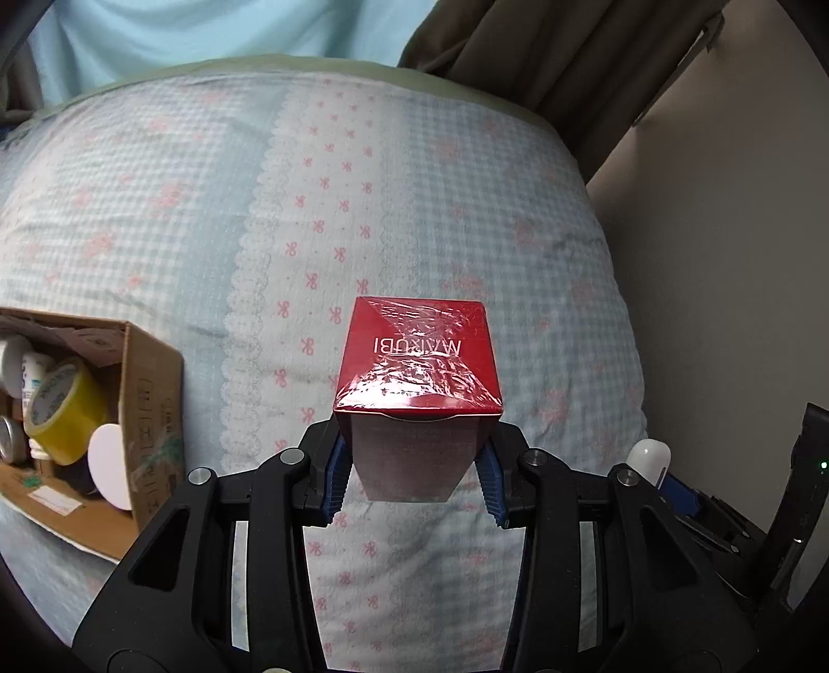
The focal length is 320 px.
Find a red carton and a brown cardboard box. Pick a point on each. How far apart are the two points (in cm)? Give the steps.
Red carton: pixel (418, 403), depth ≈ 7.2 cm
Brown cardboard box: pixel (156, 435), depth ≈ 16.2 cm
Offset in the image plane ≈ 20.0 cm
Depth offset = 16.2 − 7.2 = 9.0 cm
Distance = √(offset in the image plane² + depth offset²) = √(20.0² + 9.0²) = 21.9 cm
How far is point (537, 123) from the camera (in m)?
0.503
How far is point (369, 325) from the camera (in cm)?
8.7
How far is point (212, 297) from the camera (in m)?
0.251
